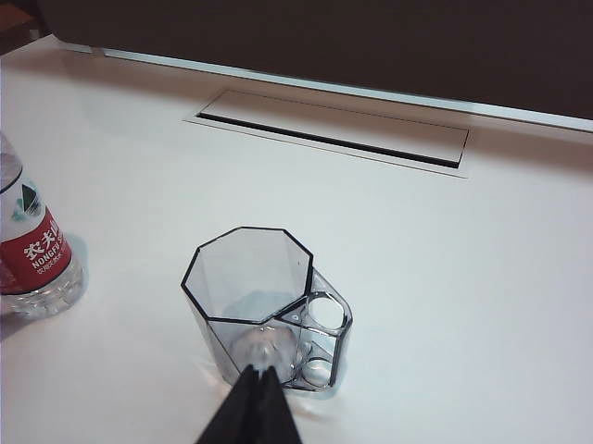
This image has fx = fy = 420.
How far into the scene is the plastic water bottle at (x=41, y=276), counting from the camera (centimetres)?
Somewhere near 33.4 cm.
